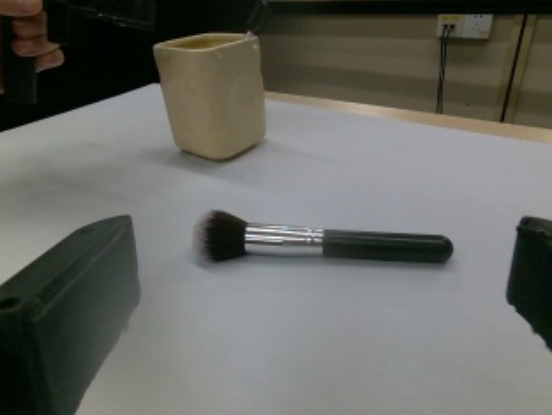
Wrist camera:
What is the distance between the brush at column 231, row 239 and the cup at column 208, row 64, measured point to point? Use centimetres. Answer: 17 cm
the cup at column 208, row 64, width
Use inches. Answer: 4 in
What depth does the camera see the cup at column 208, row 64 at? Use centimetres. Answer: 33 cm
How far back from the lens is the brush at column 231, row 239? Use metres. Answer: 0.25 m
